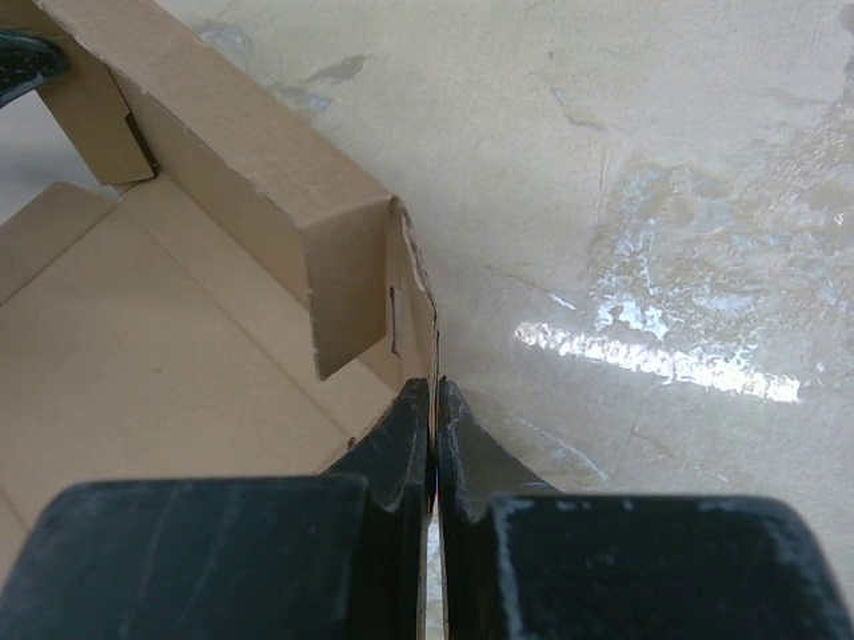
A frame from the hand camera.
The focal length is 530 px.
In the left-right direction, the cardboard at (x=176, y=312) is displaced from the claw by 133mm left.
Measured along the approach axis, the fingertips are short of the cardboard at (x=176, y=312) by 96mm.
